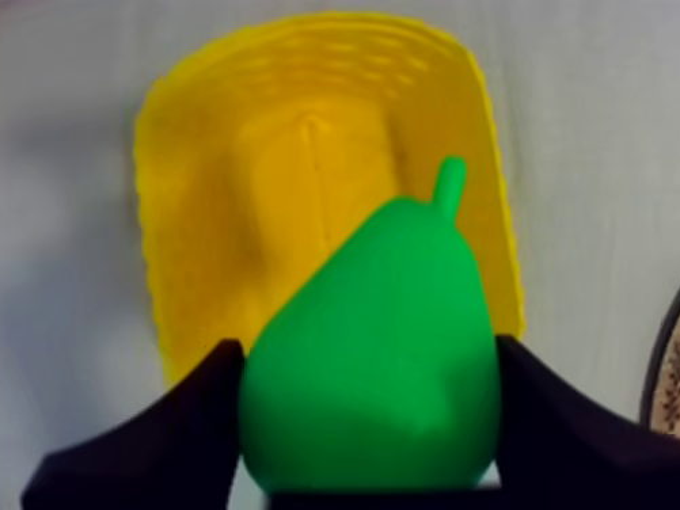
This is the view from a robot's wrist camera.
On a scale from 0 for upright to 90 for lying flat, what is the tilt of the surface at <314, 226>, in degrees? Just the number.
87

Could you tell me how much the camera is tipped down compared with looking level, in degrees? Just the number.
89

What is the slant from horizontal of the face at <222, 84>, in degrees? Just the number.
86

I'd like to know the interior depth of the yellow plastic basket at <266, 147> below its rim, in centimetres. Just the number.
10.9

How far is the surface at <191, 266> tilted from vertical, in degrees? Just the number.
8

